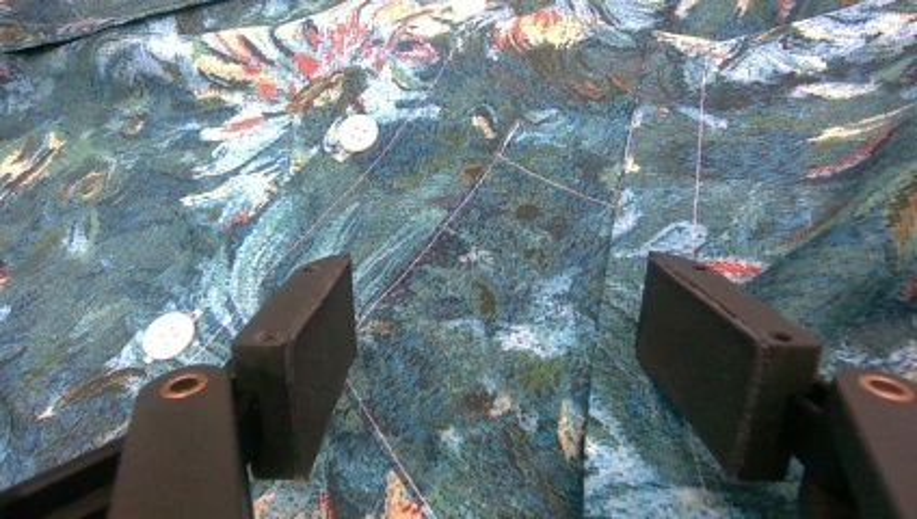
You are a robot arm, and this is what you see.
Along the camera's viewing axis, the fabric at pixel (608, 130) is 14.4 centimeters out.
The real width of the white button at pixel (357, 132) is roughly 1.3 centimeters.
